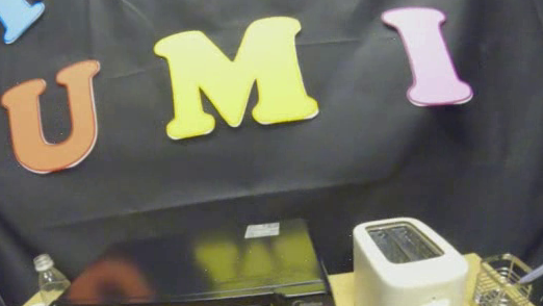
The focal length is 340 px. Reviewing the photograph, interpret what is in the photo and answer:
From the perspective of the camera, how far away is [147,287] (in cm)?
34.7

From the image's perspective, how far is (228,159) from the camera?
2.471 ft

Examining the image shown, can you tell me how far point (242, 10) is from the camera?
0.75 meters

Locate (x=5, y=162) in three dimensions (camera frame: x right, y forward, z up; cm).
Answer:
(-76.8, 75.3, 2.1)

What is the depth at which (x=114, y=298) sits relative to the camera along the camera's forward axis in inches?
12.78

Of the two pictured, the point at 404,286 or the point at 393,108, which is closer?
the point at 404,286

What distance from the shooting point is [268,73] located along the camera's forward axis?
2.479 feet

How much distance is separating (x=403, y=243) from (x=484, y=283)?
177 mm

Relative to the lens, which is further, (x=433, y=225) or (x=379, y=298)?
(x=433, y=225)

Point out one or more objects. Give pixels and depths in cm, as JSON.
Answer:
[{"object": "utensil basket", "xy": [500, 290], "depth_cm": 38.2}]

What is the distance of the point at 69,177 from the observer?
755mm

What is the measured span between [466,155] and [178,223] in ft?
2.36

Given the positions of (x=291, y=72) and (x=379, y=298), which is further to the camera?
(x=291, y=72)

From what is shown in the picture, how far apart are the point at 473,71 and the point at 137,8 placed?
855 mm

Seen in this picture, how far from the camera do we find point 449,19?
2.306ft

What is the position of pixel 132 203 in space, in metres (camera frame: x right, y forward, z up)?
(-0.338, 0.753, -0.129)

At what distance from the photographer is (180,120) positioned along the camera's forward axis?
30.01 inches

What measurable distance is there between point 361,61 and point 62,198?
32.99 inches
